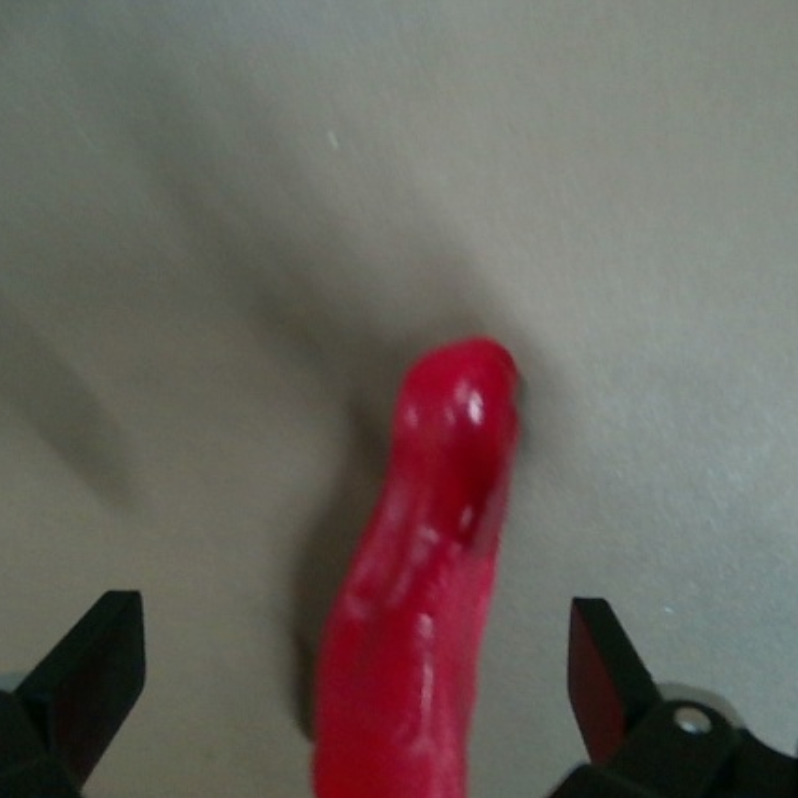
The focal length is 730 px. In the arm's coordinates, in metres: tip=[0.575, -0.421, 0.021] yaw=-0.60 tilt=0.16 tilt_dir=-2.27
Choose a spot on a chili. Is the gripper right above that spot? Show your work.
Chili: at (426, 599)
Spot straight below the gripper: (357, 639)
Offset right in the picture ~ 0.016 m
Offset up in the picture ~ 0.014 m
Picture right, in the arm's axes = (cos(yaw), sin(yaw)) = (cos(-0.60), sin(-0.60)) = (0.825, -0.565)
Picture up, in the arm's axes = (-sin(yaw), cos(yaw)) = (0.565, 0.825)
Move = offset right * picture right + offset up * picture up = 0.016 * (0.825, -0.565) + 0.014 * (0.565, 0.825) = (0.021, 0.003) m
New position = tip + move = (0.575, -0.421) + (0.021, 0.003) = (0.596, -0.418) m
Distance to move = sqrt(0.021**2 + 0.003**2) = 0.021 m
Lined up (within 0.02 m)? 0.021 >= 0.02, so no
